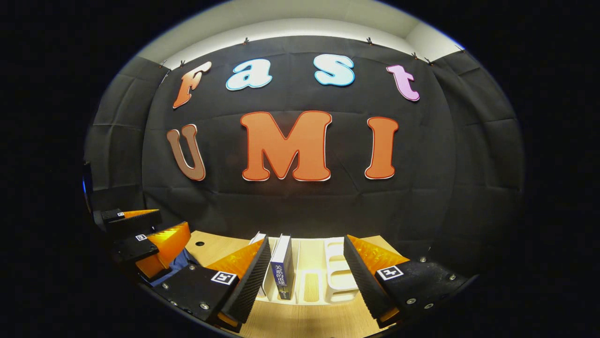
When pixel 363,213 and pixel 286,236 are compared by camera distance, the farther is pixel 363,213.
The estimated distance from pixel 286,236 to pixel 363,213 is 0.39 m.
The range offset of pixel 207,205 beyond pixel 342,92 is 0.12 m.
From the viewpoint of this photo, pixel 401,182 is 0.57 m away.
Pixel 278,68 lies at roughly 0.50 m from the camera.
Pixel 297,155 is at a depth of 0.55 m.
